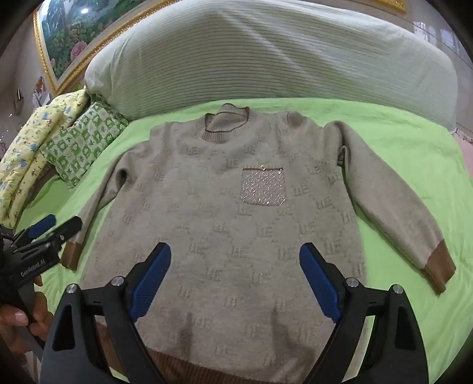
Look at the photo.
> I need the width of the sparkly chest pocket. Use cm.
6.6
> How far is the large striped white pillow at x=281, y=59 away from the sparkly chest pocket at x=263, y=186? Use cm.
35.3
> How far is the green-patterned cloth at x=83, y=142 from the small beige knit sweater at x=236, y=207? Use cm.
61.8
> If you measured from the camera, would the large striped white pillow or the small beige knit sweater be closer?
small beige knit sweater
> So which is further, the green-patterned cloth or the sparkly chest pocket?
green-patterned cloth
